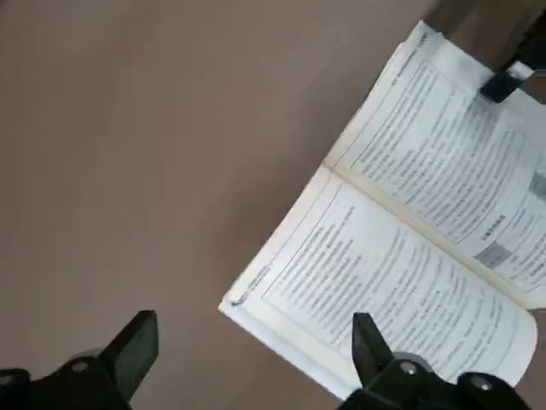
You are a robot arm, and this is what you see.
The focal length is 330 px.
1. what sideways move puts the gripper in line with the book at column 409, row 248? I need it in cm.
12.2 centimeters right
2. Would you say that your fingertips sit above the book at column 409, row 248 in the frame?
No
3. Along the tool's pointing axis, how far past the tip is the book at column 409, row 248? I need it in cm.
Roughly 12.9 centimeters
